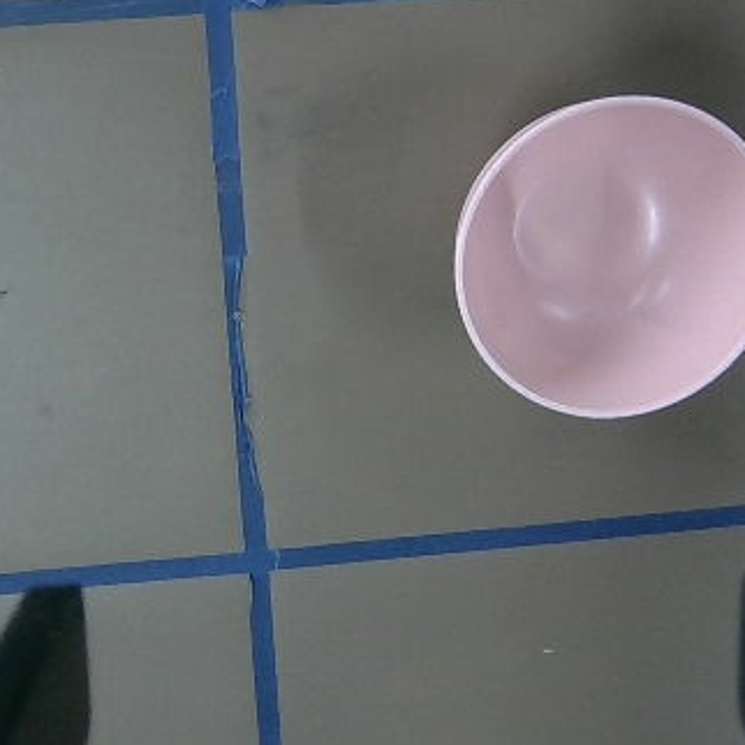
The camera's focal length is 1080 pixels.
Operator: how far is the bowl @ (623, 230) in front of gripper along the direction its pointing
Robot: 0.276 m
Operator: Which way should I jog the tool to line it up with the bowl, left or right?
Robot: right
